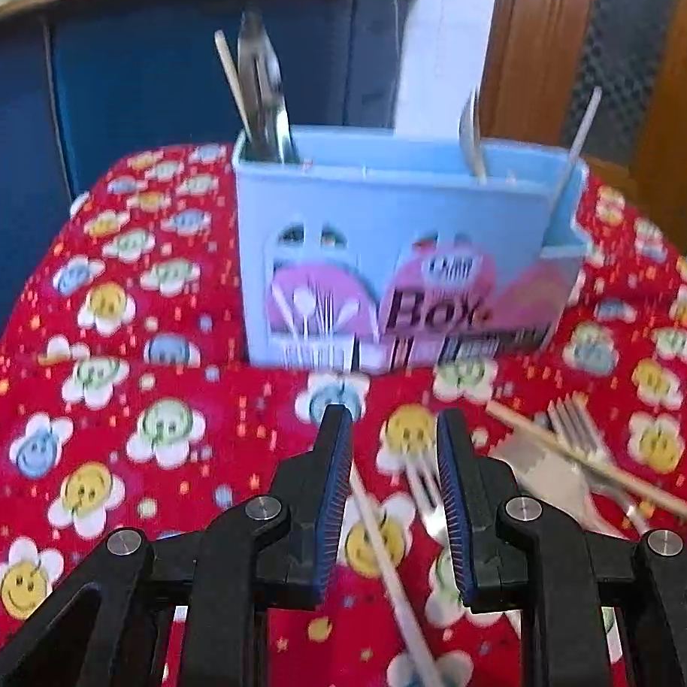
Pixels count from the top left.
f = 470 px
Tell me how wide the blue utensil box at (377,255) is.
Looks like 12.4 centimeters.
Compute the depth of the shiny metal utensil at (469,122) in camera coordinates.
That's 22.8 centimeters.
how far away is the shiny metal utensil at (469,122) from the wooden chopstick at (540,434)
The distance is about 16.4 centimeters.
